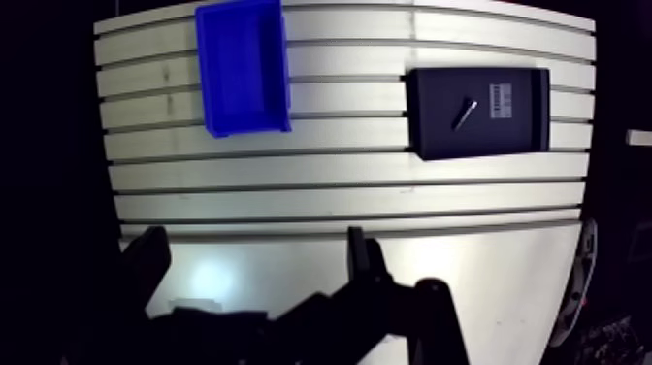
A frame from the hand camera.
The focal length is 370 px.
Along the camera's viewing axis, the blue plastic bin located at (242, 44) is 47 cm out.
